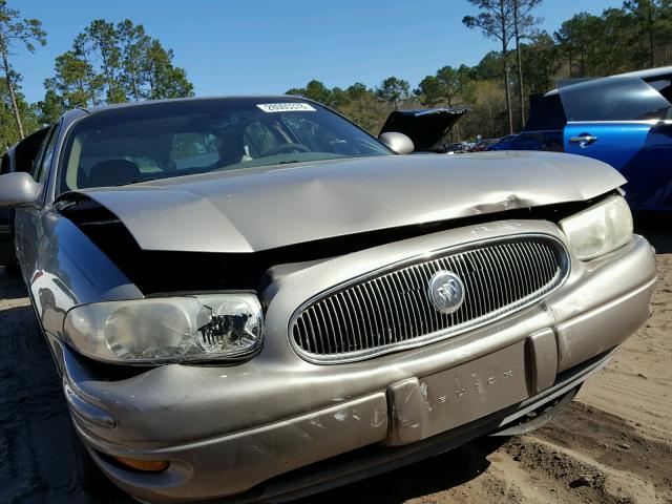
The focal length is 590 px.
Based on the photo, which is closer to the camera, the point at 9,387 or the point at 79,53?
the point at 9,387

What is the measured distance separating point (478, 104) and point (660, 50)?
27.0 m

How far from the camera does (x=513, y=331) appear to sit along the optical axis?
162cm

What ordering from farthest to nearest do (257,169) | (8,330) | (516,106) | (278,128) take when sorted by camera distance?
(516,106) → (8,330) → (278,128) → (257,169)

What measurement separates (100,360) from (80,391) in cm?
10

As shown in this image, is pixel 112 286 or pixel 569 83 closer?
pixel 112 286

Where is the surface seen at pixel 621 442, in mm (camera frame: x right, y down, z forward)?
(1075, 719, 2207)

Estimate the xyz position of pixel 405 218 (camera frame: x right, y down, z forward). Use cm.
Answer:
(18, -9, 155)

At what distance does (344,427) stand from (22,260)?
8.66 ft

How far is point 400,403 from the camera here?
1.46 m

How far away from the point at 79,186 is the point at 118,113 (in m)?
0.55

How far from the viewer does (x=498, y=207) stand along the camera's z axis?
1.70m

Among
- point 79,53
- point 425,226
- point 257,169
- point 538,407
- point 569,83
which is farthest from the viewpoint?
point 79,53

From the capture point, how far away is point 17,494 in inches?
86.4

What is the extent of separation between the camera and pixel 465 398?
158 centimetres

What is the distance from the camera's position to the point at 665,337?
3236 mm

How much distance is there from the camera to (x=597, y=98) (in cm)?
540

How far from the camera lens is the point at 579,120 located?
17.7ft

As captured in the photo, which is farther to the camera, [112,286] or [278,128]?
[278,128]

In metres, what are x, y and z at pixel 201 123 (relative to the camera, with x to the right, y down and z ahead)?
(-0.69, -0.66, 3.00)

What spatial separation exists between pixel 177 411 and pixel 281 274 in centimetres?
40

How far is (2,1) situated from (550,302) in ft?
94.1

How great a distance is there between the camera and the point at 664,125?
4945 mm
